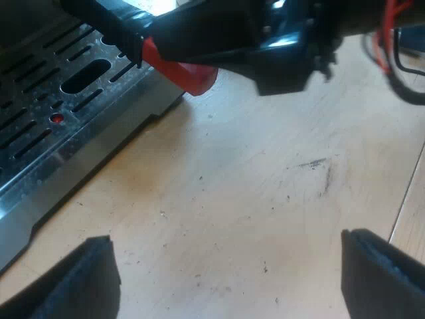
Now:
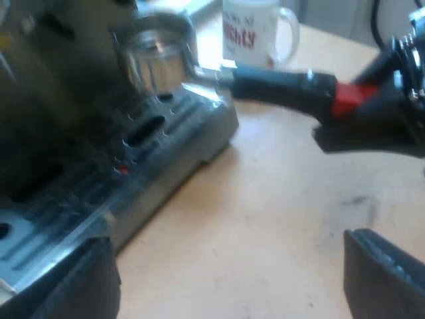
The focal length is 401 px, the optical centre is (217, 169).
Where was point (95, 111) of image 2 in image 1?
[25, 49]
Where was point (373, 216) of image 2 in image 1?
[330, 180]
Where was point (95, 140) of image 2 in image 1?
[23, 83]
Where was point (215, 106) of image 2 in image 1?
hidden
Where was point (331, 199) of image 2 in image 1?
[288, 160]
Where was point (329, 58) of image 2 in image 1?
hidden
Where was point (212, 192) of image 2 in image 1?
[162, 150]
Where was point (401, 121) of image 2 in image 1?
moved
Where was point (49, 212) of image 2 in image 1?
out of view
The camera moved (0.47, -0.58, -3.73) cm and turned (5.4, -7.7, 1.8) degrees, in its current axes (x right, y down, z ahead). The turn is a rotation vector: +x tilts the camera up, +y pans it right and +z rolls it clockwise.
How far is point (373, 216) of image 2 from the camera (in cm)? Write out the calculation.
Same point in image 1: (330, 180)
Lens distortion: small
Without the rotation = (330, 180) rotated by (-5.4, 7.7, -1.8) degrees = (393, 215)
Parallax in x = 393 - 373 = 20 px
Pixels from centre = 393 - 217 = 176 px
Depth = (focal length * move right - pixels from centre * move ahead) / parallax = (401 * 0.47 - 176 * (-3.73)) / 20 = (188.47 - (-656.48)) / 20 = 844.95 / 20 = 42.2 cm
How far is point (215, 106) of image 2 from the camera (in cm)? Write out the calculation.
Same point in image 1: hidden, so can't triangulate
Depth by eye ≈ 44.6 cm
